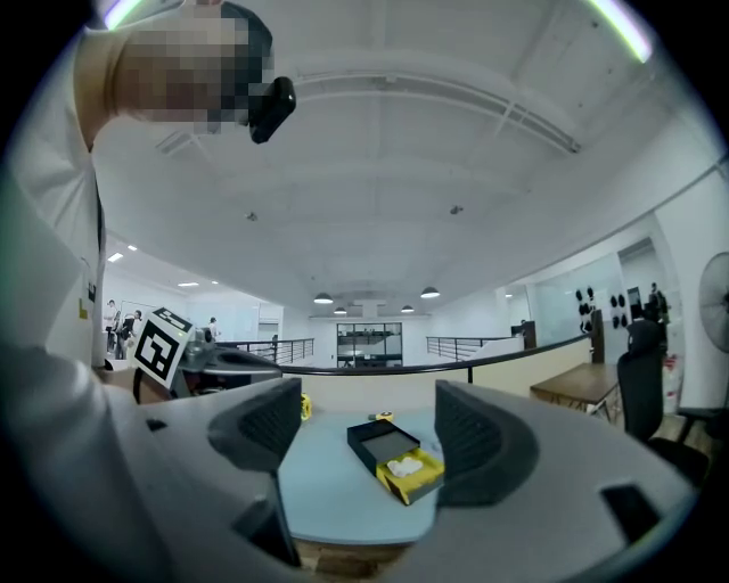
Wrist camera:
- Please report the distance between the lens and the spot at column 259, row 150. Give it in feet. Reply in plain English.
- 5.8 feet from the camera.
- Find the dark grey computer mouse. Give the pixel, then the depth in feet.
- I'd need a view that shows the dark grey computer mouse, and this one doesn't.
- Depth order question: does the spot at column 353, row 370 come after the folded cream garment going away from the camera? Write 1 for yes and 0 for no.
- I don't see the folded cream garment anywhere in the frame.
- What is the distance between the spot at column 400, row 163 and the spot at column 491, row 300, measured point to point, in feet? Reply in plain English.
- approx 13.2 feet
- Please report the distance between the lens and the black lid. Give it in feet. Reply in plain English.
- The black lid sits about 1.9 feet away.
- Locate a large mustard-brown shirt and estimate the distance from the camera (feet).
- This image doesn't seem to have a large mustard-brown shirt in it.
